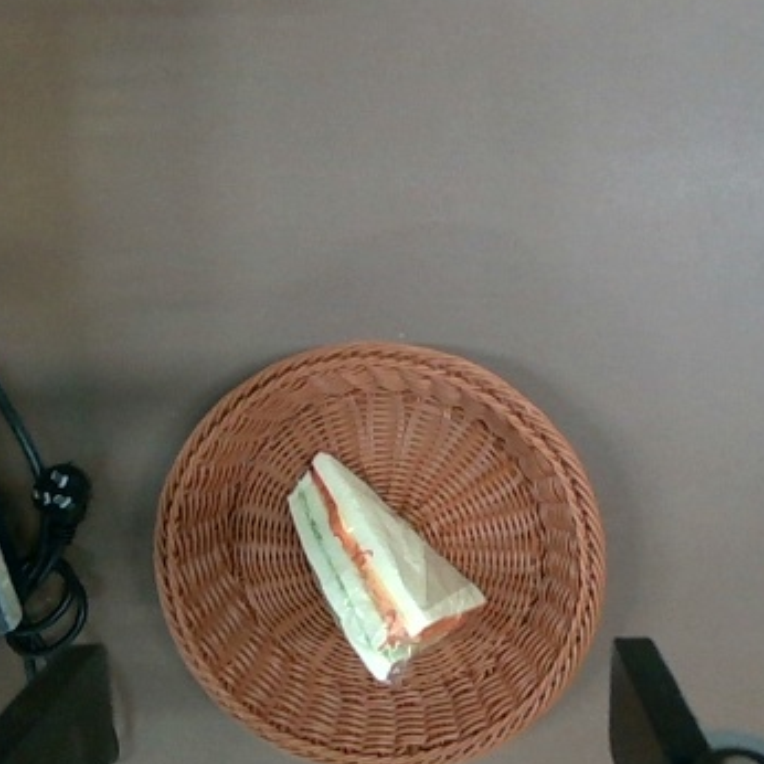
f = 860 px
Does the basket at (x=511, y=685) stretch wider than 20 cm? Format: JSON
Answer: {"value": true}
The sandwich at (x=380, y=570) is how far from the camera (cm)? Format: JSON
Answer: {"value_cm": 51.2}
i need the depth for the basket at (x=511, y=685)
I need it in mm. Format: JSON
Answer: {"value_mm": 583}
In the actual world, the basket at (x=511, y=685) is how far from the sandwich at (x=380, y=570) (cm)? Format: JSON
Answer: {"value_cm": 14.4}
